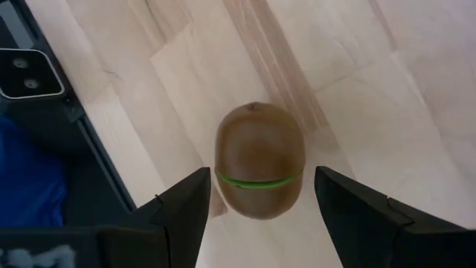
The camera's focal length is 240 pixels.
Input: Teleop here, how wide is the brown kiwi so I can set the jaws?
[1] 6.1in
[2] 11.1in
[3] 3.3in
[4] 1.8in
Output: 4
